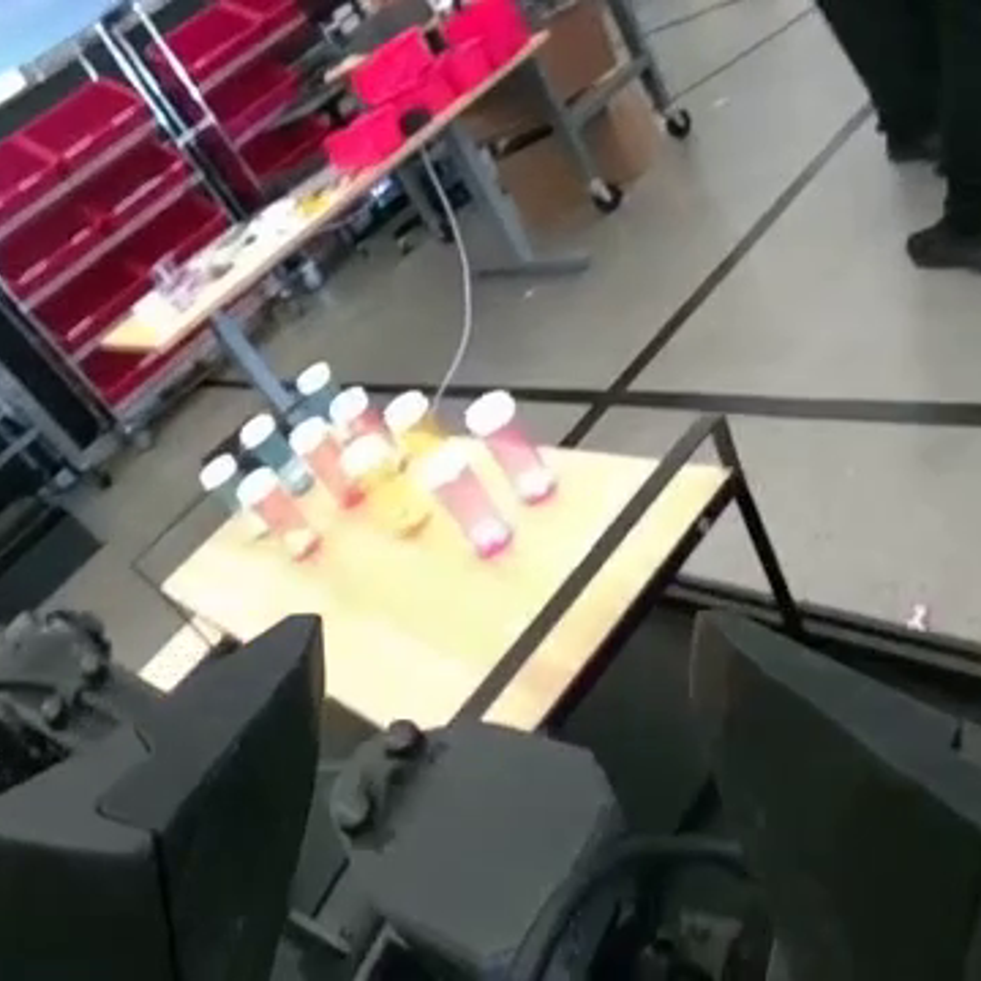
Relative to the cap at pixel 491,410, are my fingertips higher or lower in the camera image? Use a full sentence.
The fingertips are lower in the camera image.
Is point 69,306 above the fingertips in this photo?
Yes.
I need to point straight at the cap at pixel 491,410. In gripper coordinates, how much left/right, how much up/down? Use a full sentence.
The in-plane displacement from the gripper axis to the cap at pixel 491,410 amounts to 2.6 cm right and 6.7 cm down.
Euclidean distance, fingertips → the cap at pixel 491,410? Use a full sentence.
The separation between the fingertips and the cap at pixel 491,410 measures 36.8 cm.
